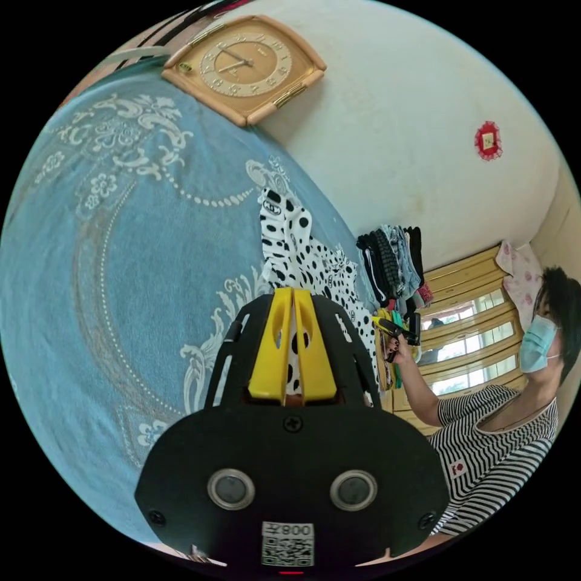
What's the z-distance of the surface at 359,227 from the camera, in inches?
That's 45.5 in.
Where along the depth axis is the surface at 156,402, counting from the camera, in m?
That's 0.124 m.
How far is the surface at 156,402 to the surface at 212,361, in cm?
Around 8.8 cm.
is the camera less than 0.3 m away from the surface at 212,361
Yes
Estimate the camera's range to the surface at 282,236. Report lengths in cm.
Close to 36.8 cm.
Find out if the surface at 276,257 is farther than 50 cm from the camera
No
